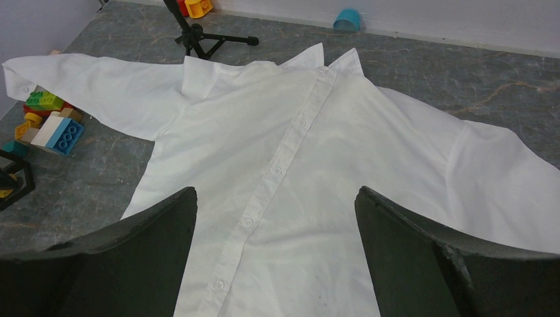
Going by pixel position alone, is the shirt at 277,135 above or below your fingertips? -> In the photo, the shirt at 277,135 is above the fingertips.
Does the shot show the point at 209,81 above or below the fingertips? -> The point at 209,81 appears above the fingertips in the shot.
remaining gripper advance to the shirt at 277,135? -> 21.8 centimeters in the pointing direction.
